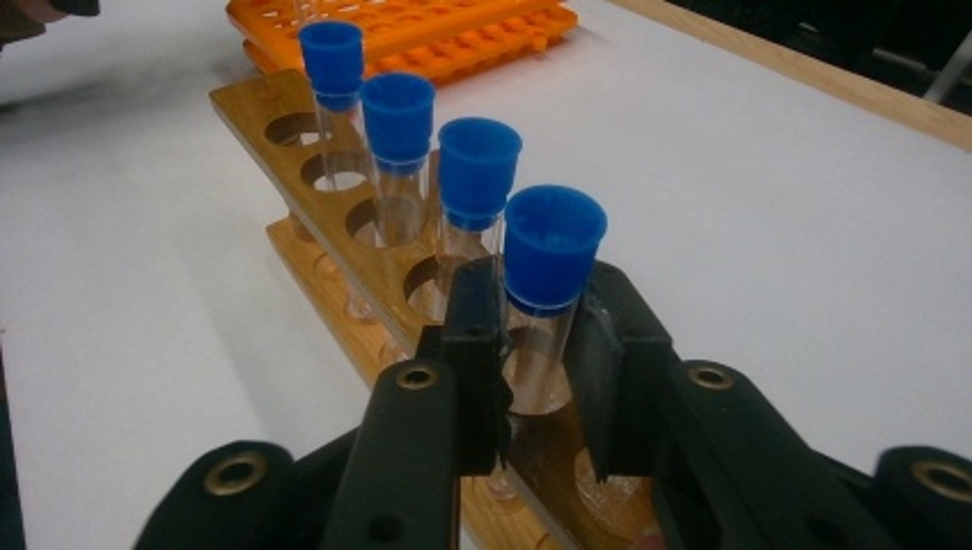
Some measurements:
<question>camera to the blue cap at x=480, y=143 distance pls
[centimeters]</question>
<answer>Estimated at 8.6 centimeters.</answer>
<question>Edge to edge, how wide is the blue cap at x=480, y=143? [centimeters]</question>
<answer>Around 1.3 centimeters across.</answer>
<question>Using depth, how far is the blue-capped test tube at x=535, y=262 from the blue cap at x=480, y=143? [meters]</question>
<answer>It's about 0.026 meters.</answer>
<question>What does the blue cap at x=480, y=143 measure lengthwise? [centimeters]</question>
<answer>2.0 centimeters or so.</answer>
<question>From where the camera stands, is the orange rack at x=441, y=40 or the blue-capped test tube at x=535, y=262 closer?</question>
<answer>the blue-capped test tube</answer>
